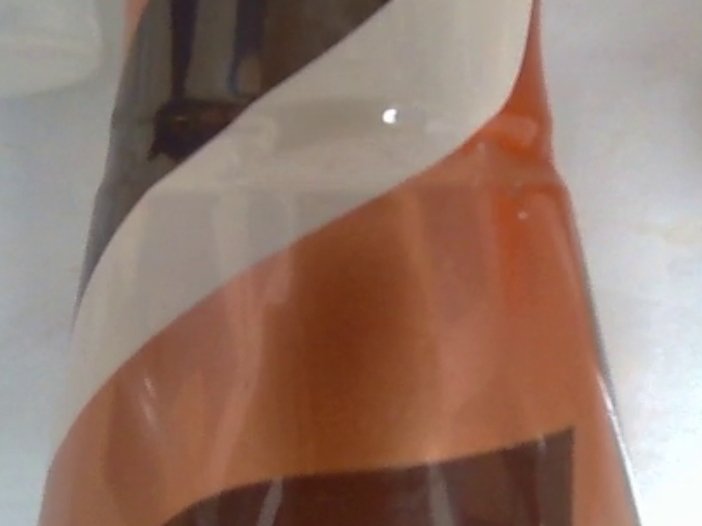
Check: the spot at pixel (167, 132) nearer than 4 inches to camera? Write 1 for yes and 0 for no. 1
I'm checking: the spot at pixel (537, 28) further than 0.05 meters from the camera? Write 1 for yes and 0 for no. 1
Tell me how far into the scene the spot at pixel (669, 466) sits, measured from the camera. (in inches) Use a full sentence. In this image, the depth of the spot at pixel (669, 466) is roughly 4.2 inches.
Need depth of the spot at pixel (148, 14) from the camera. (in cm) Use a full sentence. The spot at pixel (148, 14) is at a depth of 6.7 centimeters.
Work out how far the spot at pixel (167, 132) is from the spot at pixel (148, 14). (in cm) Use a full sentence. Measured point to point, the spot at pixel (167, 132) and the spot at pixel (148, 14) are 1.3 centimeters apart.
